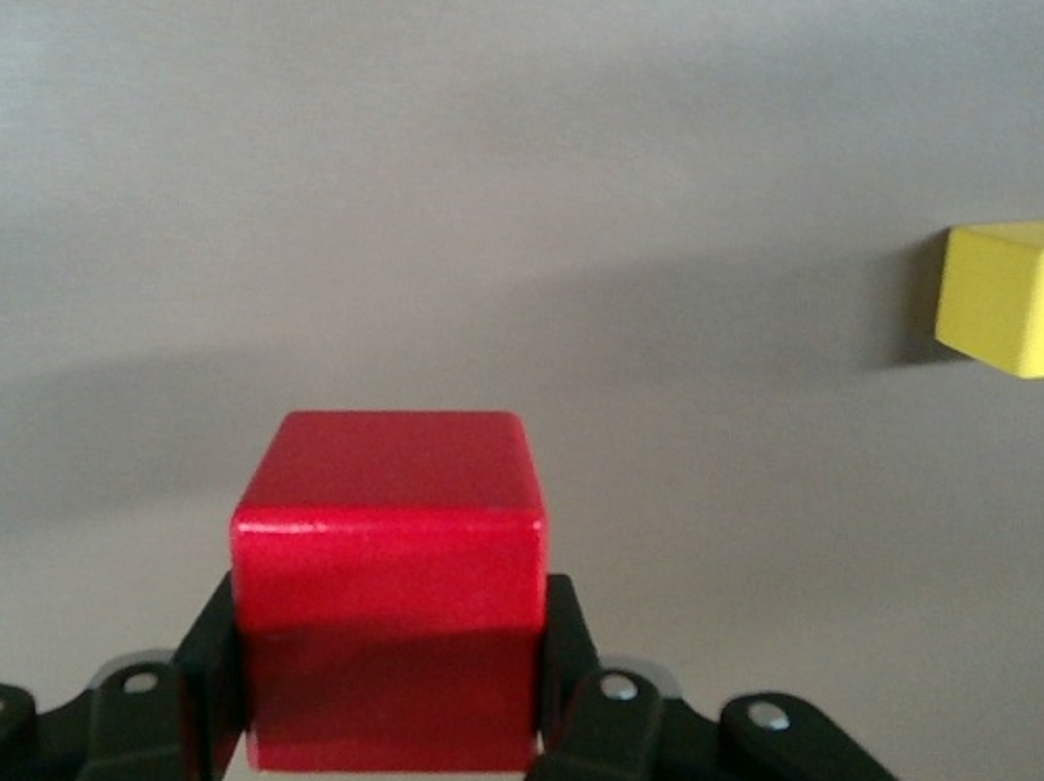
The red block at column 388, row 584: how wide? I need it in inches. I'd say 2.0 inches.
Between the yellow cube at column 1028, row 298 and the red block at column 388, row 584, what's the distance? I need it in inches. Somewhere around 10.9 inches.
If you measured from the camera, would the yellow cube at column 1028, row 298 or the red block at column 388, row 584 be closer? Should be the red block.
